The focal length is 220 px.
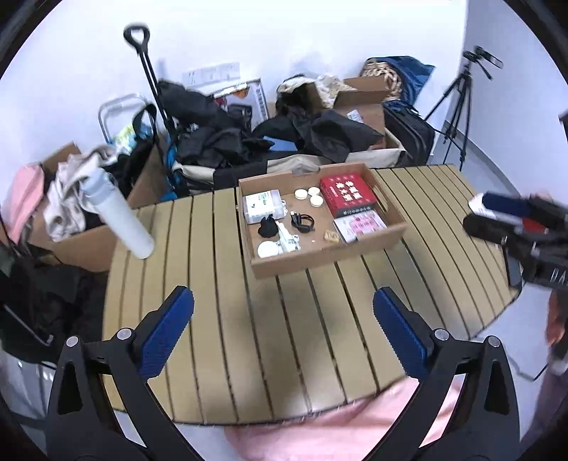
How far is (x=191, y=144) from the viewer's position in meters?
0.594

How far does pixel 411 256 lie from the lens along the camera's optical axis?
418 mm

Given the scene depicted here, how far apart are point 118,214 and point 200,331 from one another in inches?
10.47

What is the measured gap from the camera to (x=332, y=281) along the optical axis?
394mm

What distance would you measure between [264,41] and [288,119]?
1.284 ft

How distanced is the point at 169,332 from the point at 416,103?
1409 mm

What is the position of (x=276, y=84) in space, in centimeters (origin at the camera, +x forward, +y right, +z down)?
(82.7, -2.8, -62.7)

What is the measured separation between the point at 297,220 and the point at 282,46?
77.3cm

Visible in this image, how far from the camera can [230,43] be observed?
0.647 metres

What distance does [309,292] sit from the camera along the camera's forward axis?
38.2 cm

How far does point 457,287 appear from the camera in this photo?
35.7 cm

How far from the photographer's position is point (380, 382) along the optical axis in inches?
10.54

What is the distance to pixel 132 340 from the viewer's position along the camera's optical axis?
0.060 m

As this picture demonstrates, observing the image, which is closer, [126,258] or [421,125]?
[126,258]

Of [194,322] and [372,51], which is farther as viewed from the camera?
[372,51]

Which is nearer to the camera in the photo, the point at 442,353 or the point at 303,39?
the point at 442,353

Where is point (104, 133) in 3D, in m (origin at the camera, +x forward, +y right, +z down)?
(0.734, -0.873, -0.455)

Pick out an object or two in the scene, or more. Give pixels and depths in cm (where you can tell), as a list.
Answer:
- slatted tan wooden table (220, 283): 39.7 cm
- shallow brown cardboard tray (319, 257): 38.3 cm
- black coiled cable (302, 223)
